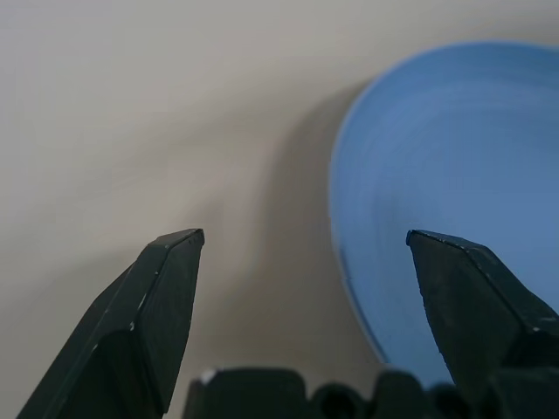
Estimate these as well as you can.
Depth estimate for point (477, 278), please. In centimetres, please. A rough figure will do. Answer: about 7 cm
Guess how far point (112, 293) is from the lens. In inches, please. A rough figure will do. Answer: about 3 in
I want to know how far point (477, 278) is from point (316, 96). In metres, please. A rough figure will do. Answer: about 0.12 m
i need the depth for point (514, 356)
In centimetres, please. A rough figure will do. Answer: about 6 cm
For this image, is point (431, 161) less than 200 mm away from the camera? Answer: yes
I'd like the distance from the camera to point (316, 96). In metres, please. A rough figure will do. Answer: about 0.16 m
